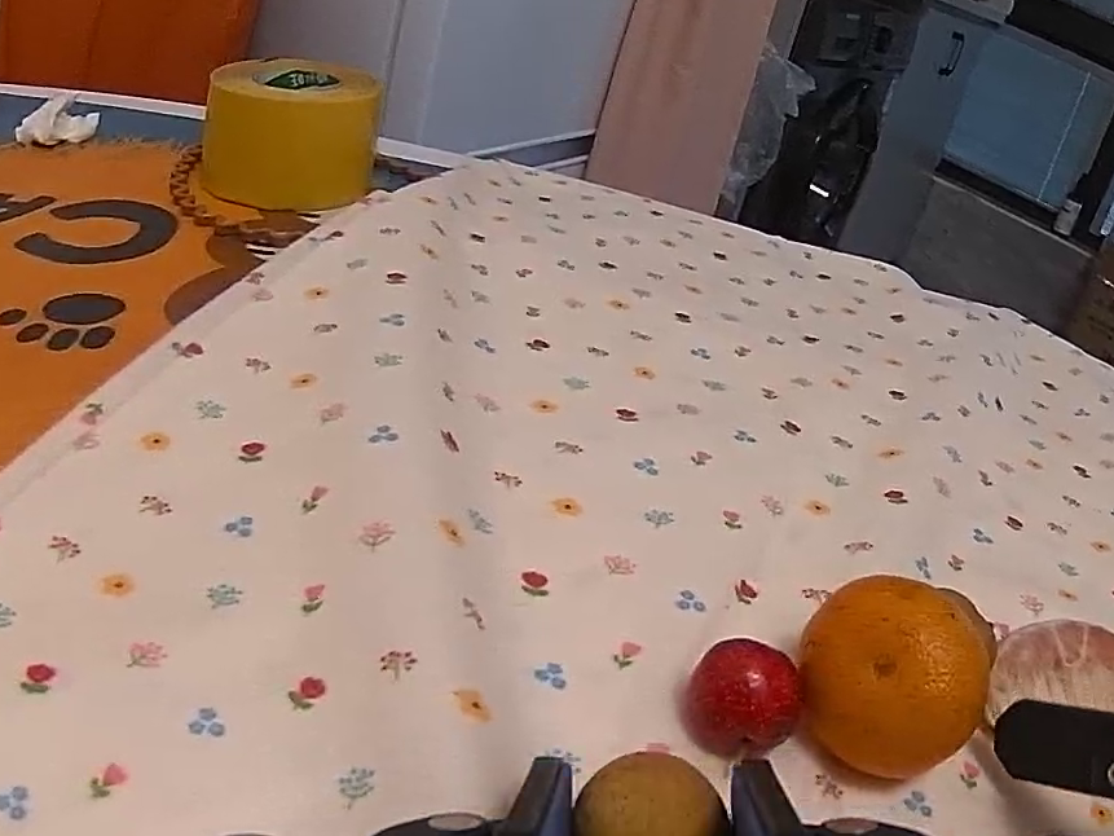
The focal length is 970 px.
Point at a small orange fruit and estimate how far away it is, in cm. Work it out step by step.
Position in the image: (893, 656)
Endpoints: (863, 771), (921, 582)
Size in the image = √((921 - 863)² + (771 - 582)²) = 198 px
Physical size ≈ 4.2 cm
Depth = focal length × physical size / size in the image = 970 × 4.2 / 198 = 20.6 cm
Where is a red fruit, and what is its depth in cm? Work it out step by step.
Position in the image: (742, 685)
Endpoints: (687, 695), (801, 695)
Size in the image = 801 - 687 = 114 px
Physical size ≈ 2.3 cm
Depth = focal length × physical size / size in the image = 970 × 2.3 / 114 = 19.6 cm
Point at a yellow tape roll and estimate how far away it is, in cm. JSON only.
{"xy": [289, 136], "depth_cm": 34.7}
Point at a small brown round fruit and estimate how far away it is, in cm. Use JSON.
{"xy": [648, 813], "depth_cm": 14.2}
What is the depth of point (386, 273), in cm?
29.3
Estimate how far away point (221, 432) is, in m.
0.231
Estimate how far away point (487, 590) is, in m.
0.214
